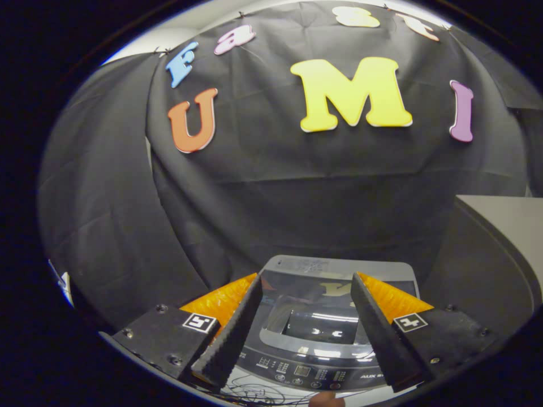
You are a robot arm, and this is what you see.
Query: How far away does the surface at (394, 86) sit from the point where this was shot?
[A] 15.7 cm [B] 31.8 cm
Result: B
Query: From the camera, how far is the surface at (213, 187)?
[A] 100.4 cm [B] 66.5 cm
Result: B
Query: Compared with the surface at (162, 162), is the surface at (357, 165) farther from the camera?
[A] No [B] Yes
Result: A
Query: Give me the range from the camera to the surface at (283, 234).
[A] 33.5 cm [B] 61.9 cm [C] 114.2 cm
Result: B
